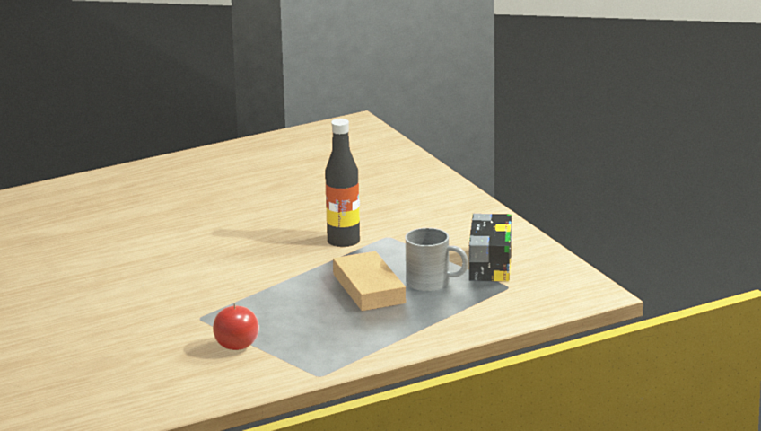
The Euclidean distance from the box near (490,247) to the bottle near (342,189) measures 0.30 metres.
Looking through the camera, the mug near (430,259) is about 4.09 metres away.
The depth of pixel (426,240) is 4.15 metres.
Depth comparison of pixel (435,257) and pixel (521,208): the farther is pixel (521,208).
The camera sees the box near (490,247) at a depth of 4.11 metres.
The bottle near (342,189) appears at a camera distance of 4.23 metres.
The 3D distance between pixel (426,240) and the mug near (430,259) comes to 0.07 metres.
